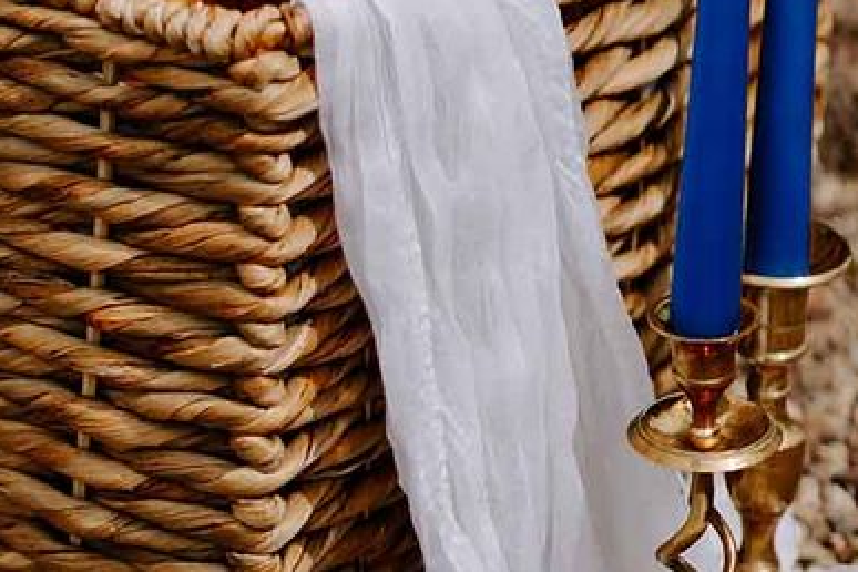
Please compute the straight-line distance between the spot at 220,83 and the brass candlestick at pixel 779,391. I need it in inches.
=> 9.8 in.
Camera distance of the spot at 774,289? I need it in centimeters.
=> 136.6 cm.
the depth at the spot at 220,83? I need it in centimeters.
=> 129.5 cm.
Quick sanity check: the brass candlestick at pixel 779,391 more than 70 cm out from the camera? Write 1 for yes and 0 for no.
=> 1
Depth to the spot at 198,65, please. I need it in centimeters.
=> 130.1 cm.
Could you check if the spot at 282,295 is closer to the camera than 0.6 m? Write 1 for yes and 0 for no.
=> 0
